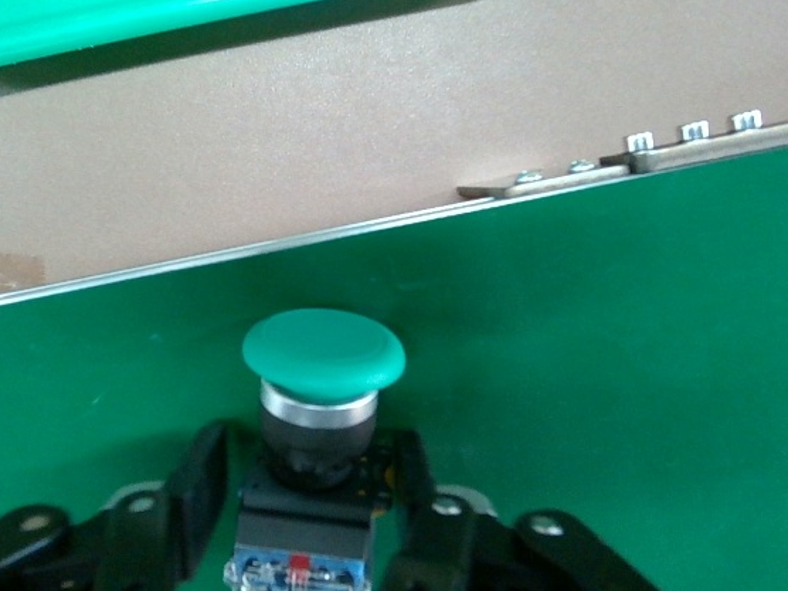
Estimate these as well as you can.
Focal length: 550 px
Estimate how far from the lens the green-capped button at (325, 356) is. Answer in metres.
approximately 0.128 metres
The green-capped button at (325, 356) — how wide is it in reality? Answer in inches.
approximately 1.5 inches
